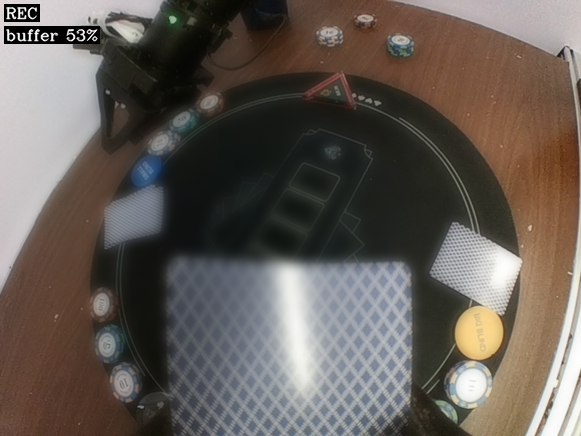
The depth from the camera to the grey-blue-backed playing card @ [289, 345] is 6.6 cm.
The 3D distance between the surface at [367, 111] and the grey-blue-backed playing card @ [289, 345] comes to 33.5 cm.
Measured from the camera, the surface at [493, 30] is 39.5 cm away.
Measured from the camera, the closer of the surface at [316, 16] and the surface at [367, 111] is the surface at [367, 111].
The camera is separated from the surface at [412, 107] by 33.7 cm.
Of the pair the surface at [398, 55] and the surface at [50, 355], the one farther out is the surface at [398, 55].
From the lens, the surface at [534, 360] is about 20.8 cm away.
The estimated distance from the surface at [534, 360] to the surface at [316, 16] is 59.0 cm.
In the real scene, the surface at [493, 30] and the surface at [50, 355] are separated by 85.9 cm, point to point.
